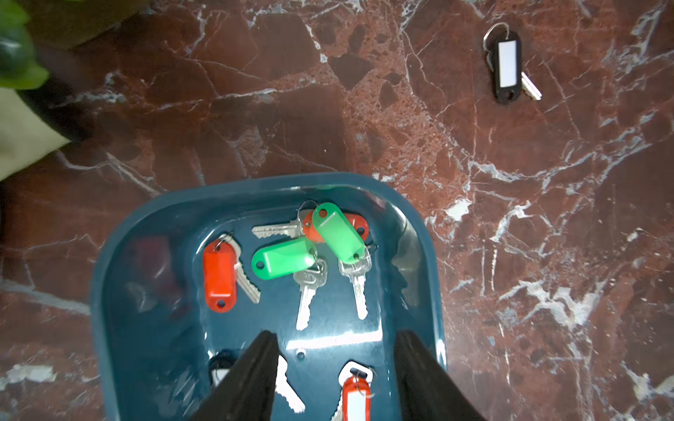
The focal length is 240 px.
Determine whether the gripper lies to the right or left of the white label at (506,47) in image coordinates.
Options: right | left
left
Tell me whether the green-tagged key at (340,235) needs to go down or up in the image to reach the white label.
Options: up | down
up
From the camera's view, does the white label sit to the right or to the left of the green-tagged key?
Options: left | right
right
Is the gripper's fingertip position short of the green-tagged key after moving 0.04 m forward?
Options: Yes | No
Yes
